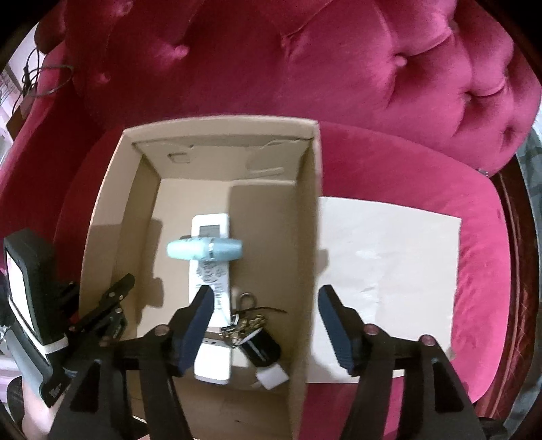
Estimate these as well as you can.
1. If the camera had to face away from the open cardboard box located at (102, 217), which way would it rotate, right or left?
Right
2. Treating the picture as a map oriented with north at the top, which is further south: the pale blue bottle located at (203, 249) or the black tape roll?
The black tape roll
